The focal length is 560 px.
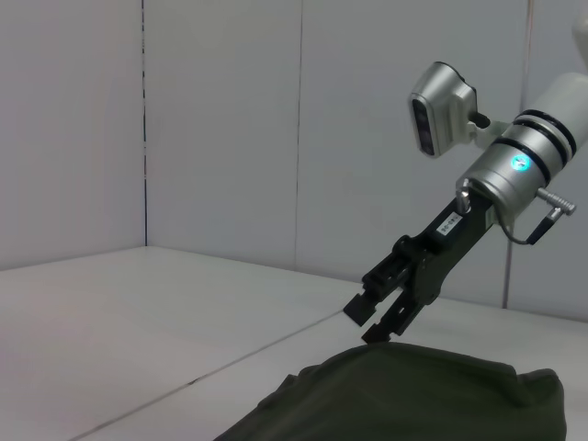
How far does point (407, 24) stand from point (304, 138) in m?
0.247

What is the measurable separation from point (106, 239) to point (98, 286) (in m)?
0.251

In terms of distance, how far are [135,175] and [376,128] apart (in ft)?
1.707

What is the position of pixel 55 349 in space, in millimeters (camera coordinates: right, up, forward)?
(-259, -140, 630)

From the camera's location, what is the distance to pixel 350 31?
912mm

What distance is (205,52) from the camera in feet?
3.496

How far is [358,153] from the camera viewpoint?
0.927 meters

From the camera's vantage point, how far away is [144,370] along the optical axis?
22.89 inches

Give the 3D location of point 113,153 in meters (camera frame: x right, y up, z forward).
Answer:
(-0.343, 0.139, 1.107)

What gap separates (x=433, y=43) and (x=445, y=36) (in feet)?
0.064

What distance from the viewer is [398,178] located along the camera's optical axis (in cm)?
89.8

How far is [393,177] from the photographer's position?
901 mm

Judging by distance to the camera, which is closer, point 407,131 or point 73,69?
point 407,131

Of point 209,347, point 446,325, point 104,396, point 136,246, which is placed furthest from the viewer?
point 136,246

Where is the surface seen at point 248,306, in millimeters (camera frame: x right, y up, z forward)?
(-56, -119, 805)

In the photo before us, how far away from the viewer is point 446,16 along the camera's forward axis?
0.830 metres

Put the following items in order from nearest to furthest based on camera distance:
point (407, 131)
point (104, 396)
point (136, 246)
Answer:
point (104, 396), point (407, 131), point (136, 246)

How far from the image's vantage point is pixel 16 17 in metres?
0.935

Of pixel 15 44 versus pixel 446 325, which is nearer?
pixel 446 325

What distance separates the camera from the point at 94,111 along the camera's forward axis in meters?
1.065

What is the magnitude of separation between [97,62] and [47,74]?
106mm

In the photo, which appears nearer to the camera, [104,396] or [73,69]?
[104,396]

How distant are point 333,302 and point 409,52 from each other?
400 mm
